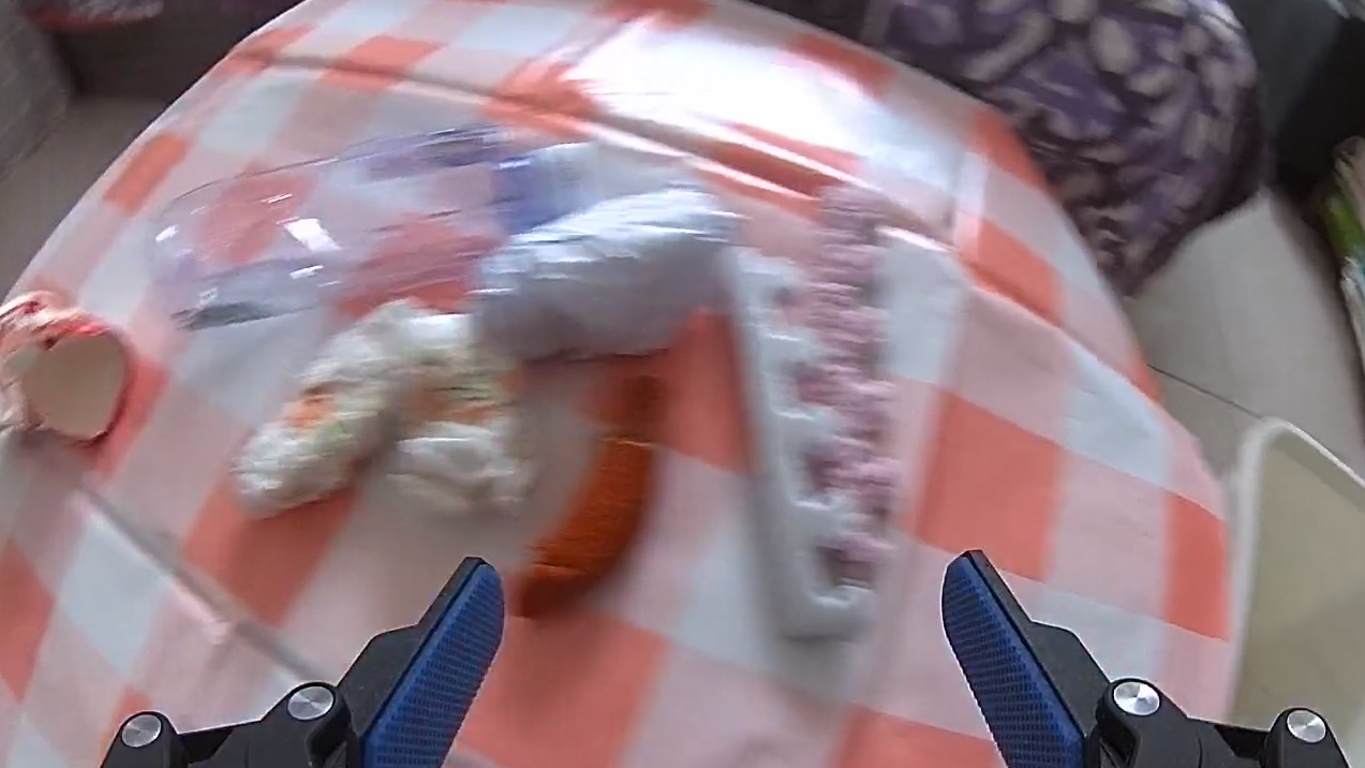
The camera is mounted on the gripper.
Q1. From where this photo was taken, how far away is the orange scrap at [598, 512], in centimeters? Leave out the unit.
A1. 18.2

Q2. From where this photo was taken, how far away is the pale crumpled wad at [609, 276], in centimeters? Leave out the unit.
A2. 19.4

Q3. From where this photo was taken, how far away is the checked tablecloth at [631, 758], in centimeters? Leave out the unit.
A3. 16.7

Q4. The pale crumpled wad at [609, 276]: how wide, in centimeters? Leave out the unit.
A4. 5.0

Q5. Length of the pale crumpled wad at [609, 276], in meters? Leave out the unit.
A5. 0.080

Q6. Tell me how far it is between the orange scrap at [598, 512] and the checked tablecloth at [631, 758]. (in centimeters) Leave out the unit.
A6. 7.3

